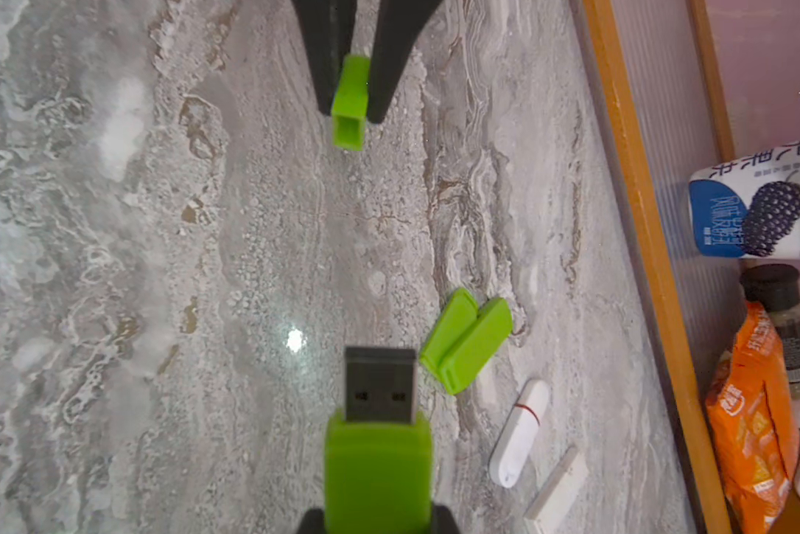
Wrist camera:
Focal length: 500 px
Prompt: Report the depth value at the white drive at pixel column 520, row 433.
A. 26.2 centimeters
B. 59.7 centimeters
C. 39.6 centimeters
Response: A

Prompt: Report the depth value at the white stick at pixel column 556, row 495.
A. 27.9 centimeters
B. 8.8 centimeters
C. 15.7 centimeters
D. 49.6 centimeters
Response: A

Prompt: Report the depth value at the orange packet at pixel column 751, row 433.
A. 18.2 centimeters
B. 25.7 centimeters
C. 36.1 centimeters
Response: C

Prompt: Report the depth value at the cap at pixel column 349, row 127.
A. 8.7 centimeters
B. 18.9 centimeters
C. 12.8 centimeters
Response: C

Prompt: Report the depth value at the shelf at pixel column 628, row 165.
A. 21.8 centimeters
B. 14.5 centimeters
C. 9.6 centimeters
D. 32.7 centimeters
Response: D

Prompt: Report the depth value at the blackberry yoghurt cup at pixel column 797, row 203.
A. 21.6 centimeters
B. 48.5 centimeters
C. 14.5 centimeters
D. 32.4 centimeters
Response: D

